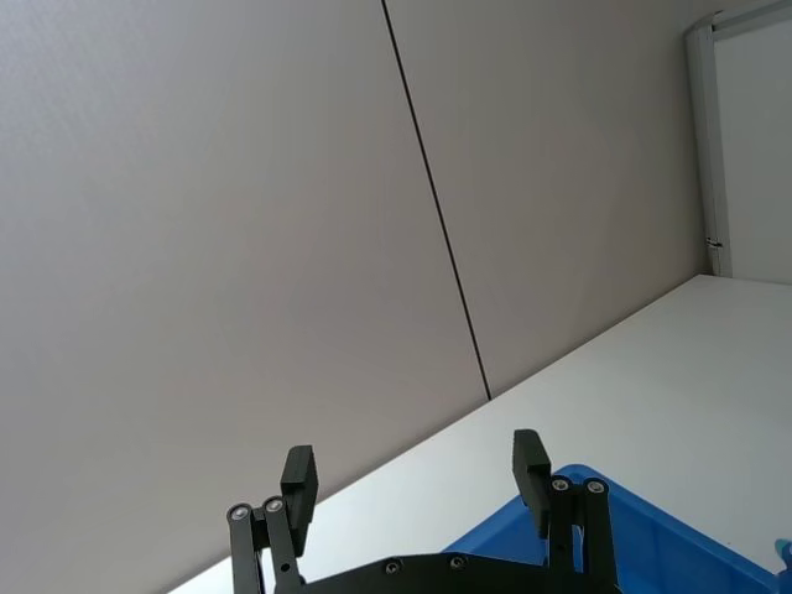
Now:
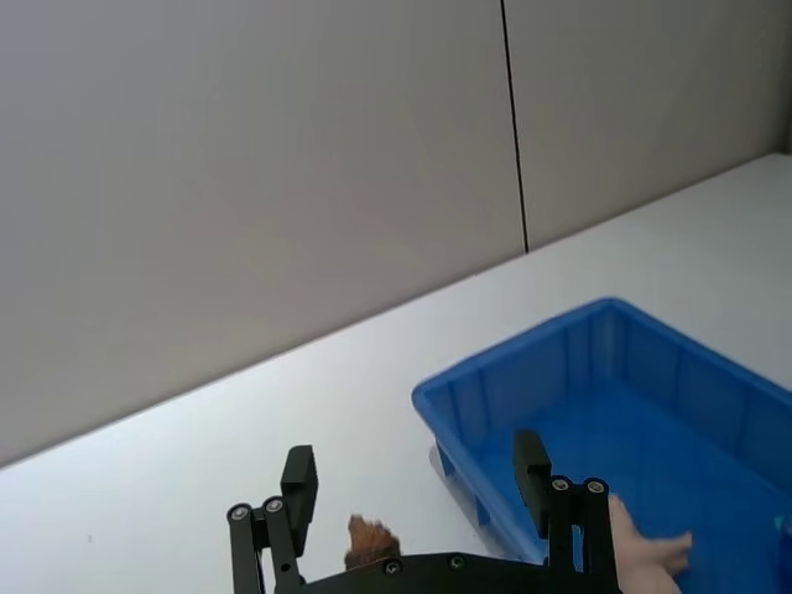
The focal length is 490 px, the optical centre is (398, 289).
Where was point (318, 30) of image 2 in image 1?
[262, 227]
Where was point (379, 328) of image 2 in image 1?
[347, 506]
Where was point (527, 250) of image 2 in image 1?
[490, 397]
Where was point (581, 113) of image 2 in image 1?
[518, 263]
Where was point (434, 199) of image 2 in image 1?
[391, 362]
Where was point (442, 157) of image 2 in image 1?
[393, 322]
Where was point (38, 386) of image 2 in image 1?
out of view
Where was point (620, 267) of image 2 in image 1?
[581, 409]
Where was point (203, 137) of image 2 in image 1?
[153, 338]
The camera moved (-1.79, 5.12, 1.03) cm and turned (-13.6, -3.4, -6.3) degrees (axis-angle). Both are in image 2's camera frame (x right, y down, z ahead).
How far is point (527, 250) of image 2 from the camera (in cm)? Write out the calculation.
In image 1: (490, 397)
Lens distortion: small
Without the rotation = (490, 397) rotated by (13.6, 3.4, 6.3) degrees = (512, 291)
Disparity in y = 291 - 250 = 41 px
Pixels from centre = 291 - 289 = 2 px
Depth = (focal length * move down - pixels from centre * move ahead) / disparity = (490 * 5.12 - 2 * 1.03) / 41 = (2508.8 - 2.06) / 41 = 2506.74 / 41 = 61.1 cm
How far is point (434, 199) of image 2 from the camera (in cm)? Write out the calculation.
In image 1: (391, 362)
Lens distortion: small
Without the rotation = (391, 362) rotated by (13.6, 3.4, 6.3) degrees = (419, 246)
Disparity in y = 246 - 199 = 47 px
Pixels from centre = 246 - 289 = -43 px
Depth = (focal length * move down - pixels from centre * move ahead) / disparity = (490 * 5.12 - (-43) * 1.03) / 47 = (2508.8 - (-44.29)) / 47 = 2553.09 / 47 = 54.3 cm
